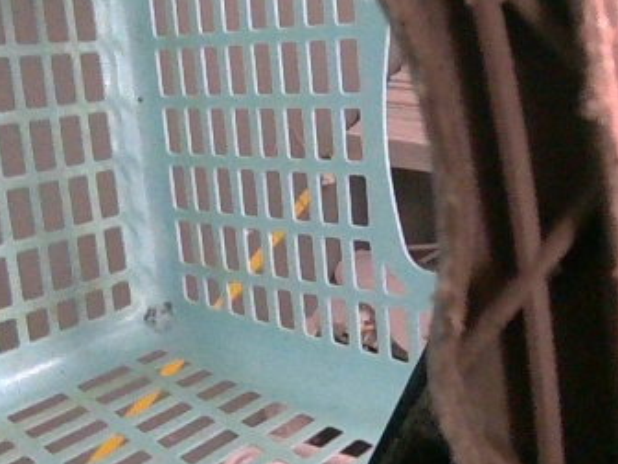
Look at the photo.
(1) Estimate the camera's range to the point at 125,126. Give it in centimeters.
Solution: Close to 35.3 cm.
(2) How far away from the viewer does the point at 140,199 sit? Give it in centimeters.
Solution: Approximately 36.6 cm.
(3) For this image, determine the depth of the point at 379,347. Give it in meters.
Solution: It's roughly 0.294 m from the lens.
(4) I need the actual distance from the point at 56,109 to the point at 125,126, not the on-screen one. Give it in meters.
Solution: Roughly 0.032 m in a straight line.
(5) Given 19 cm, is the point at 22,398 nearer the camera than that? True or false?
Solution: false
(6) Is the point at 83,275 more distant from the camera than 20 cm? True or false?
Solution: true
